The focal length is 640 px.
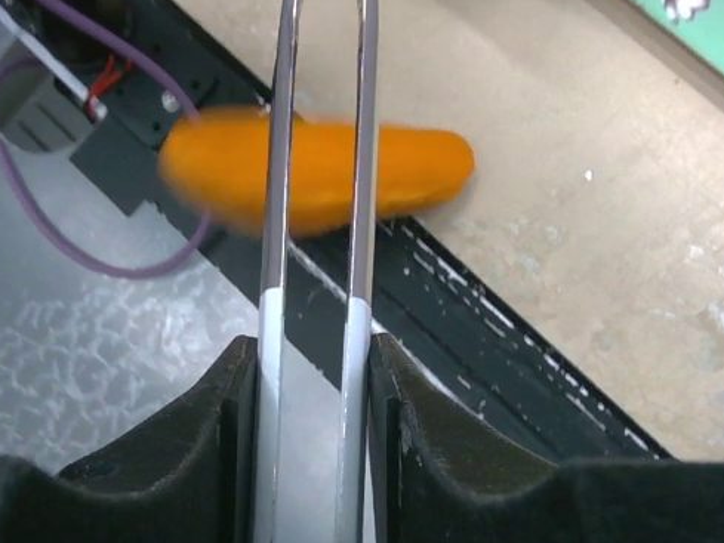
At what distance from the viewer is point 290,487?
42.5 cm

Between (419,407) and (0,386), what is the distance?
1.458 feet

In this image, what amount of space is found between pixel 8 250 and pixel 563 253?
15.42 inches

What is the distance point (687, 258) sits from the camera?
42.0 centimetres

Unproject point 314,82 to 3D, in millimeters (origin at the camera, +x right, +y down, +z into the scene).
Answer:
(-34, -133, 449)

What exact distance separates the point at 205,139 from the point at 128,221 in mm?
186

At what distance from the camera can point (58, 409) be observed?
1.447 feet

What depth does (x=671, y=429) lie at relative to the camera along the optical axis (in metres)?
0.41

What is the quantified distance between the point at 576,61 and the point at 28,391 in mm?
444

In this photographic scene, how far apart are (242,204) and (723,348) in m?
0.32

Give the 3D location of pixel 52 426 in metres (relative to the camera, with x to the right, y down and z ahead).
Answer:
(-0.222, 0.111, 0.440)

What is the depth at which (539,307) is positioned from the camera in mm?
426

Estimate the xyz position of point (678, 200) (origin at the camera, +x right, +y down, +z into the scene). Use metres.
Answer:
(0.202, -0.045, 0.423)

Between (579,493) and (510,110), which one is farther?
(510,110)

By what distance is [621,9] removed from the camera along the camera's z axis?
1.422 ft

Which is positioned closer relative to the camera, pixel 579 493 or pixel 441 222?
pixel 579 493

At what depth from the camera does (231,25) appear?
45.7 cm

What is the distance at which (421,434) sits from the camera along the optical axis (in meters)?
0.09

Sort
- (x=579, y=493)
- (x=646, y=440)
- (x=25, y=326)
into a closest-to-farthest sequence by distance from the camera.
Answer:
(x=579, y=493) < (x=646, y=440) < (x=25, y=326)

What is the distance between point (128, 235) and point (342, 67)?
0.631 feet

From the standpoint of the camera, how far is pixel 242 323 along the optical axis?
1.424 ft

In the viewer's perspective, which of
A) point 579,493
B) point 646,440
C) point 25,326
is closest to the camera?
point 579,493

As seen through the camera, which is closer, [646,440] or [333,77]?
[646,440]
